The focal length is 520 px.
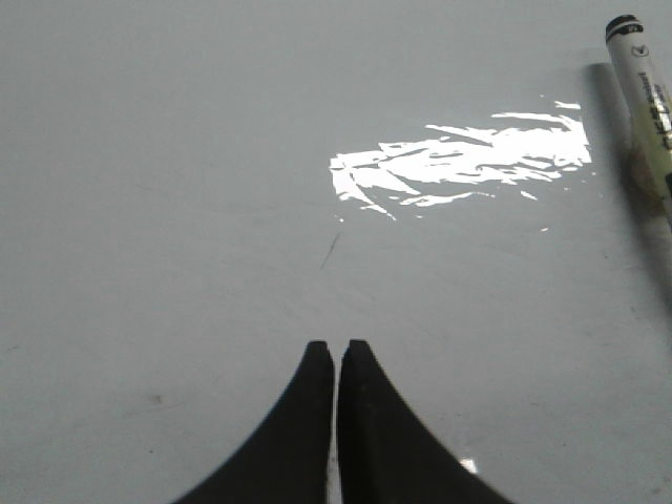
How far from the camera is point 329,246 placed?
0.212 meters

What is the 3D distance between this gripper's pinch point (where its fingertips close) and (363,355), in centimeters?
1.6

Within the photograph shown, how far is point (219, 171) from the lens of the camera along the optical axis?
22.6 cm

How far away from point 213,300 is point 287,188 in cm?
5.7

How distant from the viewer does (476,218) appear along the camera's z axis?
0.219 metres

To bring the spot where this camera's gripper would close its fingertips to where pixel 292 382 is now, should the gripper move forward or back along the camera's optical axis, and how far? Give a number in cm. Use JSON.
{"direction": "back", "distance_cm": 2.4}

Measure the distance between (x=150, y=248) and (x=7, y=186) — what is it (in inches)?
2.76

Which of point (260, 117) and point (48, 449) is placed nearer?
point (48, 449)

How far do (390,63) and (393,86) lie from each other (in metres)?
0.013

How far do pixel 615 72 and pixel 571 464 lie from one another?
0.160 m

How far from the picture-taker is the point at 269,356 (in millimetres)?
193

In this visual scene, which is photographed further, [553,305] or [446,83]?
[446,83]

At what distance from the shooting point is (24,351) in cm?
19.7

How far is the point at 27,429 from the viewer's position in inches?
7.33

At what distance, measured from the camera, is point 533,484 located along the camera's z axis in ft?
0.561

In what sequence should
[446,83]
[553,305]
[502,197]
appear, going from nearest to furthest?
[553,305] < [502,197] < [446,83]

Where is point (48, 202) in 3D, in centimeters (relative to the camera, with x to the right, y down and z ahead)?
(-12.1, -1.2, 22.0)

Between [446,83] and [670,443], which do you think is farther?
[446,83]

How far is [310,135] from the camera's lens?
235 mm

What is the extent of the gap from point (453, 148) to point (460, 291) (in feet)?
0.220

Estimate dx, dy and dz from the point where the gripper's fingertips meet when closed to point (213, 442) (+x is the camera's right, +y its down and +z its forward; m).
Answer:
(-0.043, 0.041, 0.066)

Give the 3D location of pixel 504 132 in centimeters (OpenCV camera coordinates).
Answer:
(7.6, -4.4, 23.5)

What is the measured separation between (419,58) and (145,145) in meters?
0.135

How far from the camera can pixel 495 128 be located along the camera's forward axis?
0.775 feet

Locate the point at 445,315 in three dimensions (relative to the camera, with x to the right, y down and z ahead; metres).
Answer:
(0.042, 0.033, 0.201)

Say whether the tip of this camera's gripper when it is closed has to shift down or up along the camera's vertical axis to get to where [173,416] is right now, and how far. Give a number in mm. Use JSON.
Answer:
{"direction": "down", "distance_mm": 33}

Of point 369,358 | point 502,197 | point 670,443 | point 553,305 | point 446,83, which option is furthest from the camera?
point 446,83
